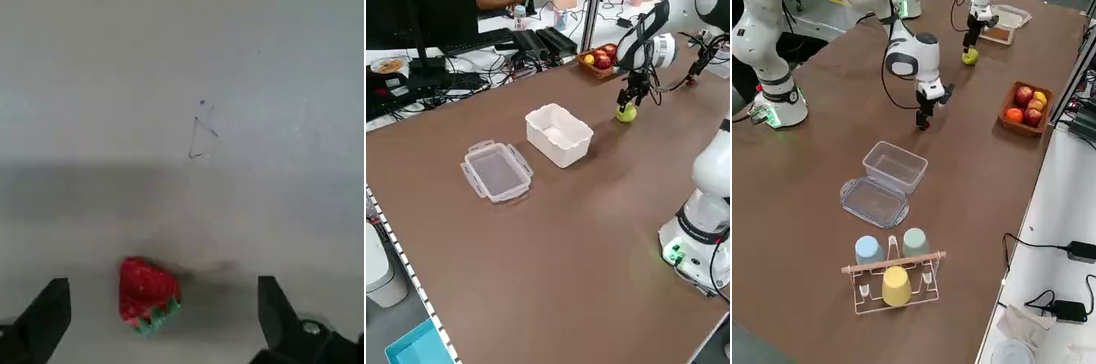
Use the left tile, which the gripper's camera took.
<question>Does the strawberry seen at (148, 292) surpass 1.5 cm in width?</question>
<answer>yep</answer>
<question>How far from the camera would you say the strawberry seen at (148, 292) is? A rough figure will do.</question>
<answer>16 cm</answer>
